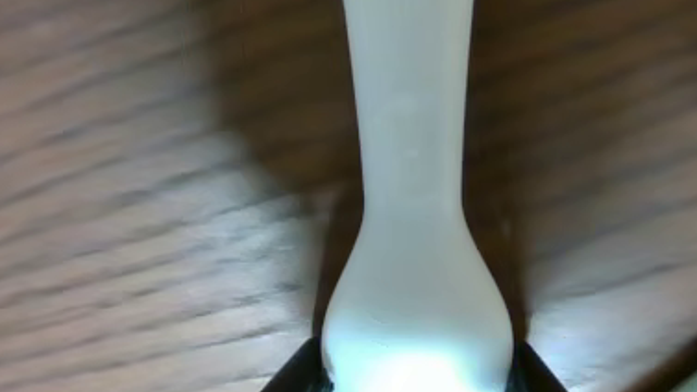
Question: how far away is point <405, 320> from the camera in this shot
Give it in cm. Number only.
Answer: 8.3

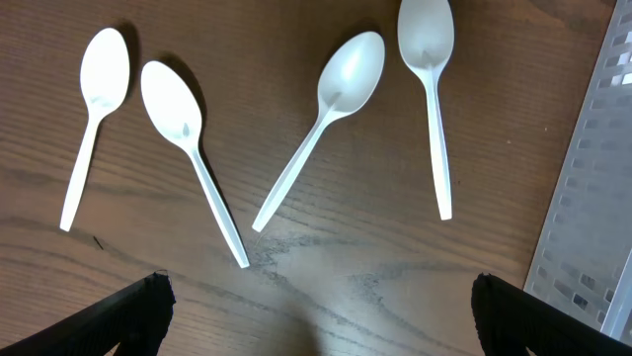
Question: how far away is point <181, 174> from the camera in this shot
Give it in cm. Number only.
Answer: 25.1

